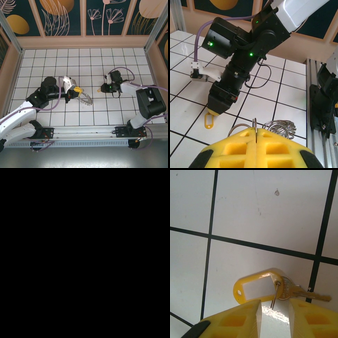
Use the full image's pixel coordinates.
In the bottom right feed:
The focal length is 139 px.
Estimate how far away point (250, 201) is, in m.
0.111
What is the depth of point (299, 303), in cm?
8.2
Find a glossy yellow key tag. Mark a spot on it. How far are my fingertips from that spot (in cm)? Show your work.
Where the fingertips would meet: at (274, 306), depth ≈ 9.3 cm
Glossy yellow key tag: at (257, 287), depth ≈ 11.3 cm
Ahead = object depth − fingertip depth = 11.3 − 9.3 = 2.0 cm
Right of the fingertips ≈ -1.4 cm
Down from the fingertips ≈ -0.8 cm
Straight-line distance = √(ahead² + right² + down²) = √(2.0² + (-1.4)² + (-0.8)²) = 2.6 cm
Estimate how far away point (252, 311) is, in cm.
7.2
